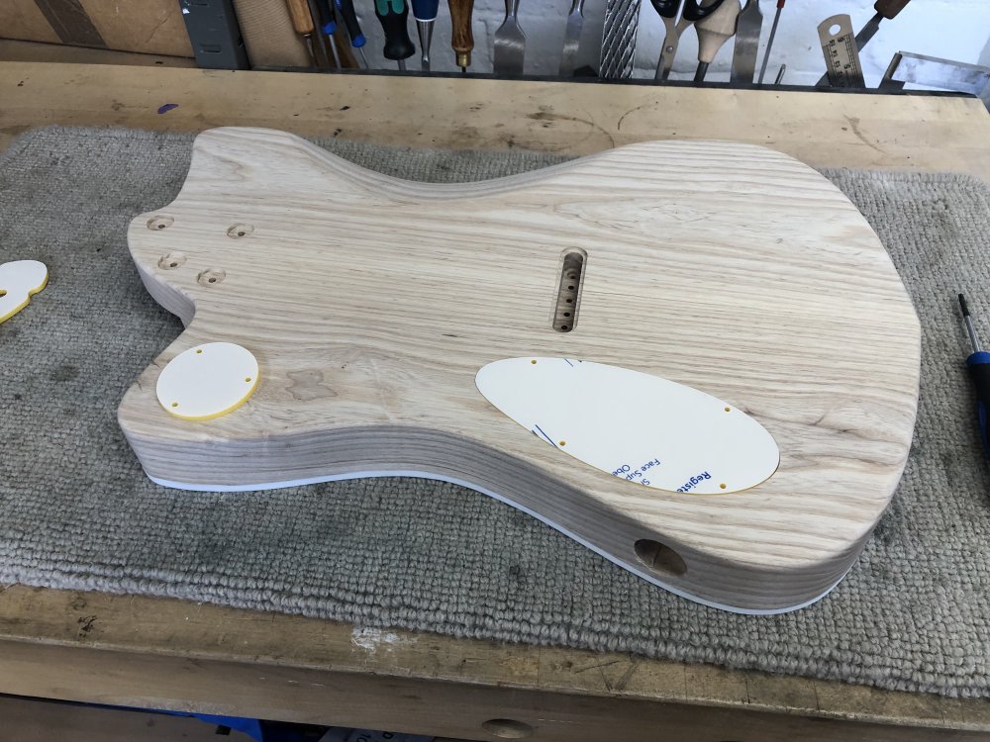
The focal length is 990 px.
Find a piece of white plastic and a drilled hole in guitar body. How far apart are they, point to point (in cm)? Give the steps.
Piece of white plastic: at (633, 422), depth: about 48.8 cm
Drilled hole in guitar body: at (569, 290), depth: about 55.2 cm
Offset in the image plane: about 7.5 cm
Depth offset = 55.2 - 48.8 = 6.4 cm
Straight-line distance = sqrt(offset in the image plane^2 + depth offset^2) = sqrt(7.5^2 + 6.4^2) = 9.9 cm
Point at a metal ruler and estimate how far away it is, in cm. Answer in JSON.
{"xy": [841, 52], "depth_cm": 78.9}
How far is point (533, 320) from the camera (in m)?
0.532
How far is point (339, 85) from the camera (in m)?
0.780
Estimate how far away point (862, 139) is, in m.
0.717
